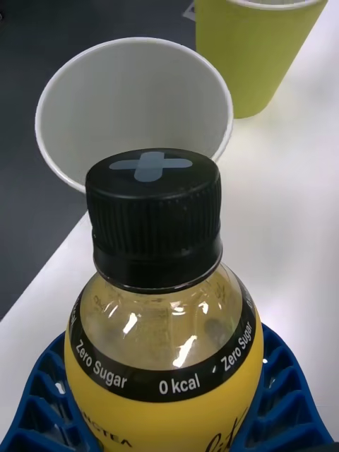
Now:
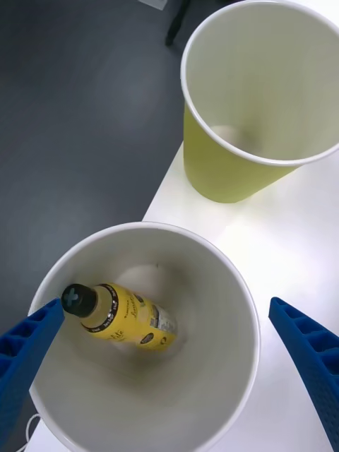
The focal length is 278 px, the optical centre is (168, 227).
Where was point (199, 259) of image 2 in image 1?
[191, 90]
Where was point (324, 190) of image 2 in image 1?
[329, 116]
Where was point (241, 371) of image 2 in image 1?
[213, 153]
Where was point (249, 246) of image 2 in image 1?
[251, 154]
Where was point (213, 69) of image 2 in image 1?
out of view
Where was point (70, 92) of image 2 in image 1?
hidden
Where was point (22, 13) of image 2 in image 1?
[83, 23]
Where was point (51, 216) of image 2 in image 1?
hidden
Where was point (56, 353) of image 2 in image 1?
[61, 139]
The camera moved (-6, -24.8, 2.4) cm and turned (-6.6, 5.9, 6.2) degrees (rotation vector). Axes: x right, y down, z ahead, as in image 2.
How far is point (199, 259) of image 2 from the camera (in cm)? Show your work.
Match in image 1: (191, 90)
Lens distortion: small
With the camera's turn undone = (191, 90) rotated by (6.6, -5.9, -6.2) degrees = (145, 47)
Shift in y = 47 − 259 = -212 px
Pixels from centre = 47 − 227 = -180 px
Depth = (focal length × move down − pixels from centre × move ahead) ÷ shift = (278 × (-24.8) − (-180) × 2.4) ÷ (-212) = (-6894.4 − (-432)) ÷ (-212) = -6462.4 ÷ (-212) = 30.5 cm
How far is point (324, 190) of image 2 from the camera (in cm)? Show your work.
Match in image 1: (329, 116)
Lens distortion: small
With the camera's turn undone = (329, 116) rotated by (6.6, -5.9, -6.2) degrees = (286, 68)
Shift in y = 68 − 190 = -122 px
Pixels from centre = 68 − 227 = -159 px
Depth = (focal length × move down − pixels from centre × move ahead) ÷ shift = (278 × (-24.8) − (-159) × 2.4) ÷ (-122) = (-6894.4 − (-381.6)) ÷ (-122) = -6512.8 ÷ (-122) = 53.4 cm
